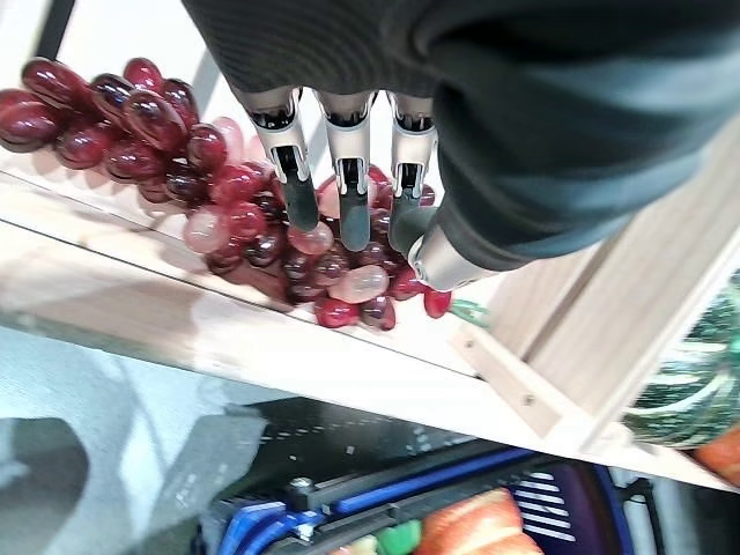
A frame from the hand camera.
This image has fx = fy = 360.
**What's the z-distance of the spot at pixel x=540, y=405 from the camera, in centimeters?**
roughly 24.1 centimeters

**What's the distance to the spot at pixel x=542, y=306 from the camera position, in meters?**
roughly 0.301 meters

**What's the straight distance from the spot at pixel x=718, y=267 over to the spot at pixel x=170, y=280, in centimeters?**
roughly 30.2 centimeters

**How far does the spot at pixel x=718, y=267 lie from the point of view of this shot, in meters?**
roughly 0.213 meters

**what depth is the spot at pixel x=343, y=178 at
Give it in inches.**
roughly 5.9 inches

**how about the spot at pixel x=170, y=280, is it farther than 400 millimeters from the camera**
no

